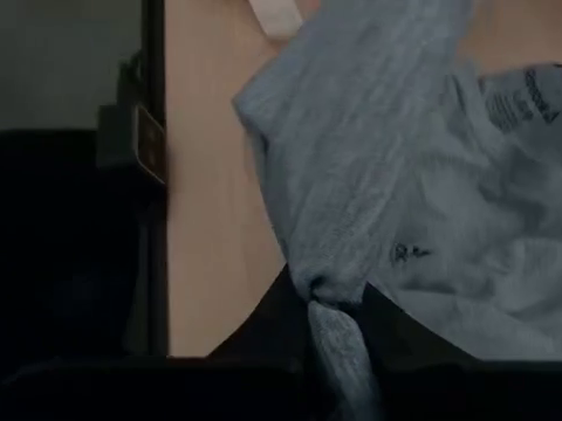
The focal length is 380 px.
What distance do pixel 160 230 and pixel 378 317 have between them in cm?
21.5

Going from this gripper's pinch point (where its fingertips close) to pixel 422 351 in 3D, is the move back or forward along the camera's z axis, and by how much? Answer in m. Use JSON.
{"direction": "back", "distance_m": 0.050}

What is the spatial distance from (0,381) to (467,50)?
0.415m

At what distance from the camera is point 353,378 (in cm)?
6.4

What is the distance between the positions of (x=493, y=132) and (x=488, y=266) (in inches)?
3.57

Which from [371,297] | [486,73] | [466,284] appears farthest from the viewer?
[486,73]

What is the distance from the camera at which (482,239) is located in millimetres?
232

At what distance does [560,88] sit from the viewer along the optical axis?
0.252 m

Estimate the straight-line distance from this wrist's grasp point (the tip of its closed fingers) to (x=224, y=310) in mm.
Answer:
147

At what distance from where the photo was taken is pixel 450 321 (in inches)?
8.24

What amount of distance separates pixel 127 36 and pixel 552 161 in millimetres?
343

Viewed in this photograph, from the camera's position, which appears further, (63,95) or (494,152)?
(63,95)

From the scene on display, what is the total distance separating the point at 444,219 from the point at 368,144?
0.143m

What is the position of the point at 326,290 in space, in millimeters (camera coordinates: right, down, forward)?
(10, 18, 85)

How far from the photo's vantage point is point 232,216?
10.26 inches

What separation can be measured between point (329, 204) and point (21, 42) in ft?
1.250

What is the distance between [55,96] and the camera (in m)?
0.318

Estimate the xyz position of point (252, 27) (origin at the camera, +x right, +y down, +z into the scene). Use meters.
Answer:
(-0.023, -0.150, 0.311)

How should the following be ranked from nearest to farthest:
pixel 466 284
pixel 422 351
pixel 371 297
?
pixel 422 351, pixel 371 297, pixel 466 284

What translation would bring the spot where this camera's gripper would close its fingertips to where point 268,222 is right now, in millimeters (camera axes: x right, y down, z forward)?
(-18, -11, 149)

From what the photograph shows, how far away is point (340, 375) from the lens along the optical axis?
0.066 meters

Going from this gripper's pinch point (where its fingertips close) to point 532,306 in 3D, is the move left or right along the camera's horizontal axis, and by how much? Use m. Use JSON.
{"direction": "right", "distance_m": 0.135}

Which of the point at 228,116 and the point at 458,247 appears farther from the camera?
the point at 228,116

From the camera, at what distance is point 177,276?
25.1 centimetres

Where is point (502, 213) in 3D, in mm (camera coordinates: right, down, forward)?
(141, 2, 240)

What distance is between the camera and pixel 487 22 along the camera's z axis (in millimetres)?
295
